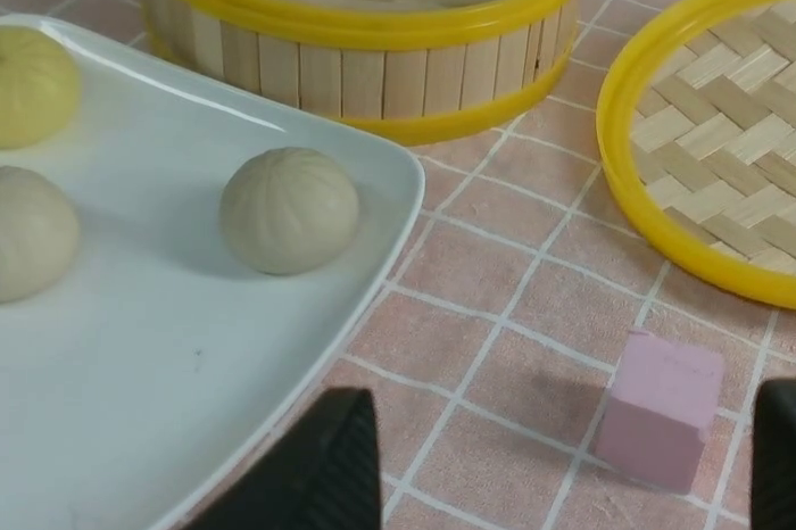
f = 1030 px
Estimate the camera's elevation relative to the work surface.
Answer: 292 millimeters
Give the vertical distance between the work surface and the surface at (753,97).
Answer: 21 millimeters
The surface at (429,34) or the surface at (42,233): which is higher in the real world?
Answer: the surface at (429,34)
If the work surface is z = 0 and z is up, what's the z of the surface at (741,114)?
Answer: 17 millimeters
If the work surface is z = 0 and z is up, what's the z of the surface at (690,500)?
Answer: 0 millimeters
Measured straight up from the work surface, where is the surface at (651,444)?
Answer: 20 millimeters
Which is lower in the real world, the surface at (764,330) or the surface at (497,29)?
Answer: the surface at (764,330)
